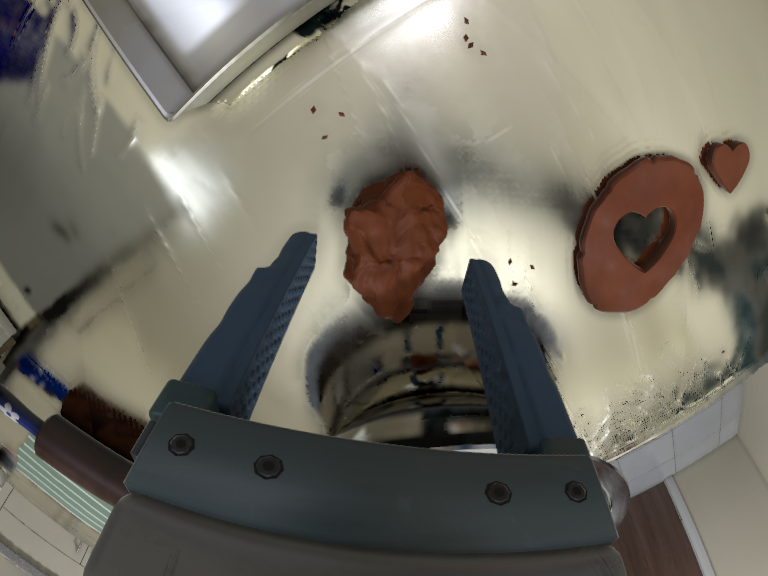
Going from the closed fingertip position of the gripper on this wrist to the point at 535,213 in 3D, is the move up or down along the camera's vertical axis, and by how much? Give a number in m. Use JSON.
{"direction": "up", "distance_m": 0.029}

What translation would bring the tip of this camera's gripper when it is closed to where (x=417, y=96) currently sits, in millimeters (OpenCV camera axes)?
(13, -80, 0)

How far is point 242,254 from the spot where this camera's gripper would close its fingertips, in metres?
0.097

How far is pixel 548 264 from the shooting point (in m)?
0.207

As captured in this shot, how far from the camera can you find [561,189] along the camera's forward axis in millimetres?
186

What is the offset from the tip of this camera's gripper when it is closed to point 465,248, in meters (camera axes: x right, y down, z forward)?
(0.041, -0.010, 0.038)

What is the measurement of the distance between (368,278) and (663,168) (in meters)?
0.172

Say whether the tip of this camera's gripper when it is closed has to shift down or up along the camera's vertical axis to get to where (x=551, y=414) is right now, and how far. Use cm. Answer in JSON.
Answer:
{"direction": "down", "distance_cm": 4.2}

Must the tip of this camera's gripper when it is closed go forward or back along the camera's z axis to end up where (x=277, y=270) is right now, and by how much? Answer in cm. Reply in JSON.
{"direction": "back", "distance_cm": 4.0}

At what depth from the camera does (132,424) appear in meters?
0.306

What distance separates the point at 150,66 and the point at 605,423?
394mm

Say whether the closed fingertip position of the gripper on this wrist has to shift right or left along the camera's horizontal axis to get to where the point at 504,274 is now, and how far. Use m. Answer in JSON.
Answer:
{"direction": "right", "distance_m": 0.065}

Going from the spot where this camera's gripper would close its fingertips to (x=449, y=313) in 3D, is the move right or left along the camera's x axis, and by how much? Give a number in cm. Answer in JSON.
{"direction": "right", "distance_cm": 3.6}

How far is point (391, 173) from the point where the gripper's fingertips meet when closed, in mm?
50

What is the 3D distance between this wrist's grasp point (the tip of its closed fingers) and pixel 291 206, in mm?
68

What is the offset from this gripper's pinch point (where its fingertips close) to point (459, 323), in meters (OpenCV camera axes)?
(0.042, 0.032, 0.061)

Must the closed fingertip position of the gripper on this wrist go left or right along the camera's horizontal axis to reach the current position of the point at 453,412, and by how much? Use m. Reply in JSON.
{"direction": "right", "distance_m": 0.037}

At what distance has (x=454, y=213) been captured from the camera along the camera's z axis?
0.643 feet

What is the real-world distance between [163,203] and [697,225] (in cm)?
32.3

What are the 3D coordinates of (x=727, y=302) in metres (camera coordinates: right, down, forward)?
(0.263, 0.011, 0.213)
